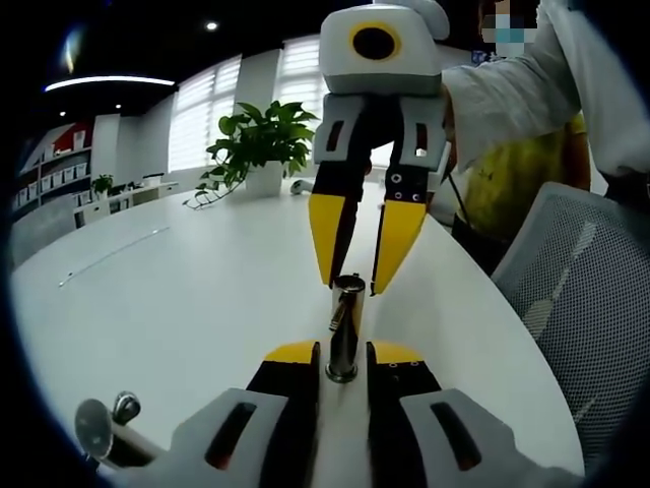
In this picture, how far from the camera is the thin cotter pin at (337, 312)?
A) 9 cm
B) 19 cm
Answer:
A) 9 cm
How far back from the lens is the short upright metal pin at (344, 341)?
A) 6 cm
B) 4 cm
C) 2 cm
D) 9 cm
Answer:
D) 9 cm
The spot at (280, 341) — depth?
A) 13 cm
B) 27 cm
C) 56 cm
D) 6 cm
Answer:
A) 13 cm
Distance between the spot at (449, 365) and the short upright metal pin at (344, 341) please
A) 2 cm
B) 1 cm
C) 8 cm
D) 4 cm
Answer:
C) 8 cm
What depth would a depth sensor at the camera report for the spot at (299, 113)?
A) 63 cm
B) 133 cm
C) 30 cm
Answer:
A) 63 cm
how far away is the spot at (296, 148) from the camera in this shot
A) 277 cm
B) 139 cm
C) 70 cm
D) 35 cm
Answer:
C) 70 cm
